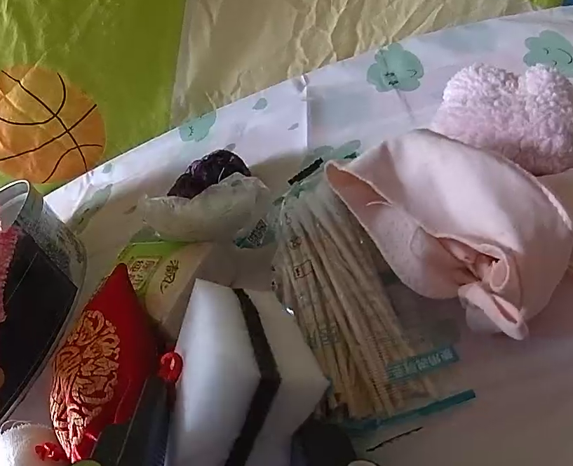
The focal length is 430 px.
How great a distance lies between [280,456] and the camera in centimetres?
9.7

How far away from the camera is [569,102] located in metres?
0.15

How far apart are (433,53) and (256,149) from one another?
157 mm

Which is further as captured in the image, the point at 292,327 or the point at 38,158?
the point at 38,158

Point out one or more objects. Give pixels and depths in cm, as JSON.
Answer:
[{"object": "green packet", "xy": [165, 272], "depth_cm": 18.9}, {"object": "red embroidered pouch", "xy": [95, 363], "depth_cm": 13.4}]

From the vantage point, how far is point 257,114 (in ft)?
1.14

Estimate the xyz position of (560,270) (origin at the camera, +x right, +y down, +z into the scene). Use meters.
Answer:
(0.087, 0.009, 0.116)

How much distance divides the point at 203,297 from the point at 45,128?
34.3 cm

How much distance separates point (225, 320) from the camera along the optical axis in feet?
0.37

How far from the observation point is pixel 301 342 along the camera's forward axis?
10.9 centimetres

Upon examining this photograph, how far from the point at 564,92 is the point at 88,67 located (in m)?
0.35

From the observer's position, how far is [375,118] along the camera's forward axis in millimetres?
266

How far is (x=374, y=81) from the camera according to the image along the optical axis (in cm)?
30.5

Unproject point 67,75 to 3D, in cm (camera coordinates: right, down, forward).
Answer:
(-19.0, -14.8, 33.4)

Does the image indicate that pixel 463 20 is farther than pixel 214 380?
Yes

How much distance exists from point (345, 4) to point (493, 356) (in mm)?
300

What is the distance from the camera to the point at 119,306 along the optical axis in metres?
0.16

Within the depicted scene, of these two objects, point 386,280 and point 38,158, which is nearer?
point 386,280
